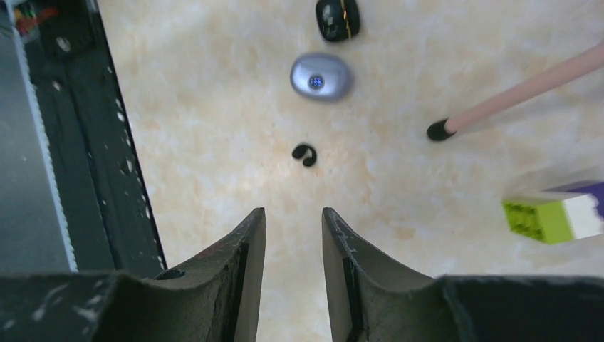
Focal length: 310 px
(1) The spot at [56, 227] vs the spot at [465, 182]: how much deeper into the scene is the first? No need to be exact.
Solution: 0.08 meters
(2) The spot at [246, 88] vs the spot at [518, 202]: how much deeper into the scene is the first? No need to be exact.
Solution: 0.08 meters
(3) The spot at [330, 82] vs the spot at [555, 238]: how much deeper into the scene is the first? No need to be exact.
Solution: 0.07 meters
